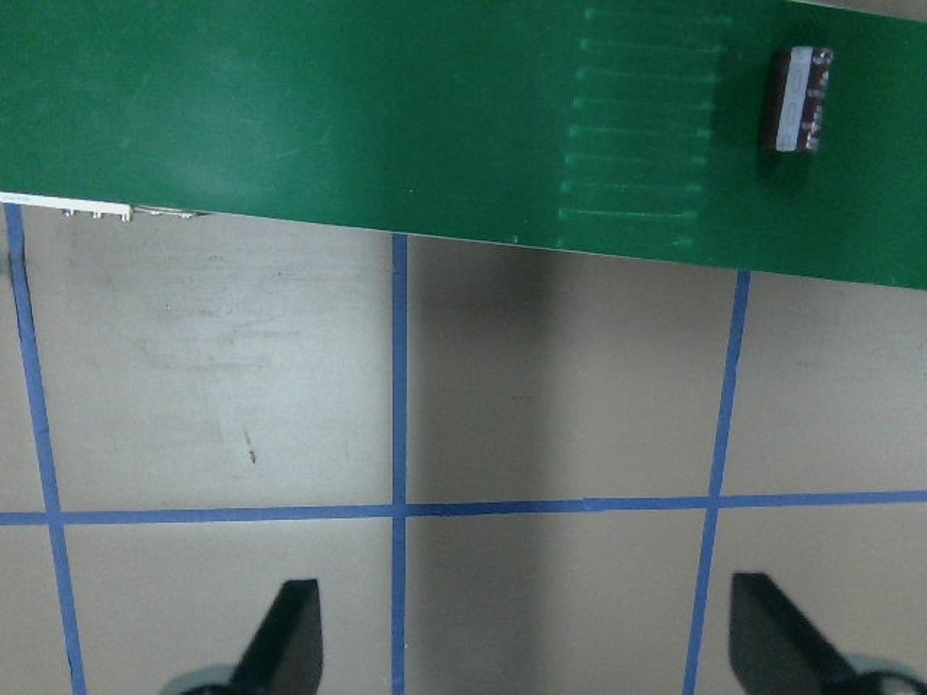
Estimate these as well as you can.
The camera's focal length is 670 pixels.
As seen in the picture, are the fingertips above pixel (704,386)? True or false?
false

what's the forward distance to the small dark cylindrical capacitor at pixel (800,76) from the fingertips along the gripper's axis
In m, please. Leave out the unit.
0.222

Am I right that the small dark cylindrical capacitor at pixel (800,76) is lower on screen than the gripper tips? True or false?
false

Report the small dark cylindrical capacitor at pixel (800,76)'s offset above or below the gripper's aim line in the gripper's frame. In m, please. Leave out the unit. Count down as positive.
-0.184

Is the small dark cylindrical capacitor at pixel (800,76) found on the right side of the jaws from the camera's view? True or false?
true

